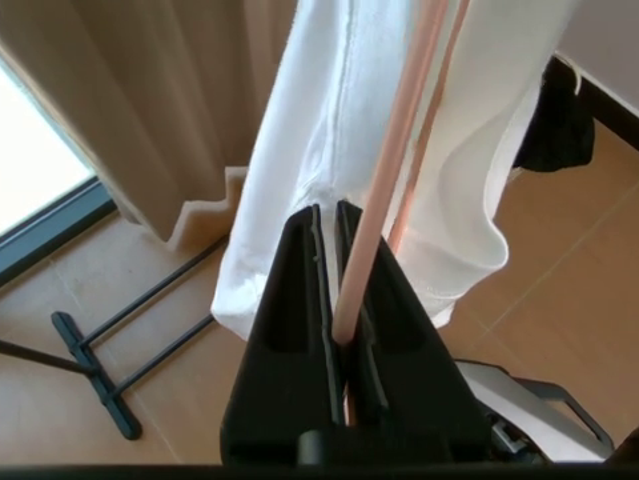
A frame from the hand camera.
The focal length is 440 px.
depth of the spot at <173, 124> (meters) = 0.99
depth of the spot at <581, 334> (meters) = 1.22
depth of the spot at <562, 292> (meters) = 1.26
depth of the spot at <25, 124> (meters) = 1.05
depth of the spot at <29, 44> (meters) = 0.63
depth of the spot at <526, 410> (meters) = 0.90
